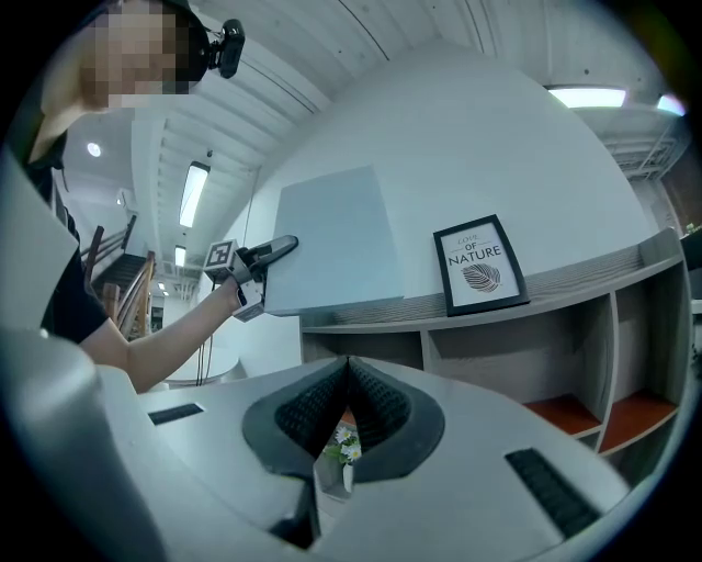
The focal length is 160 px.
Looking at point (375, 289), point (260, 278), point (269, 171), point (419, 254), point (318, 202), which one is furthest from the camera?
point (269, 171)

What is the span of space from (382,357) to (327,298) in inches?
10.29

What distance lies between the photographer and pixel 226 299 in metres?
0.286

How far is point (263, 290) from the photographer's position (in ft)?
0.942

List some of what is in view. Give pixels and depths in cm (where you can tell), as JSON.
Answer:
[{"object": "shelf", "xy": [525, 302]}, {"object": "panel", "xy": [335, 243], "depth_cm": 29.3}]

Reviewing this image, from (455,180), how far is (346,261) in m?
0.378

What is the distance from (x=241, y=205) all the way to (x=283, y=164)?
0.829 meters

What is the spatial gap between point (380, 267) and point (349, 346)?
1.020 ft

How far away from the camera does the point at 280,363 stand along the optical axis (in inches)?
27.70

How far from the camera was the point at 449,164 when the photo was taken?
1.234 ft

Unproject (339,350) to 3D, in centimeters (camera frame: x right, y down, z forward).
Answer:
(-3.7, 22.8, 48.9)

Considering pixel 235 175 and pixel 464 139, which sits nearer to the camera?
pixel 464 139

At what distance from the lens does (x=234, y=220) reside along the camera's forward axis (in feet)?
5.358

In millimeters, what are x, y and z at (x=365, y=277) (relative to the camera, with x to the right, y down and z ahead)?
(23, 0, 262)

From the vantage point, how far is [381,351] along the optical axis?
415 millimetres

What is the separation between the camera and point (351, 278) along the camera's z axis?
0.265 metres

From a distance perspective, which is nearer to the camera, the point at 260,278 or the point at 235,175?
the point at 260,278

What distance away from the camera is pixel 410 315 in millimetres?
379
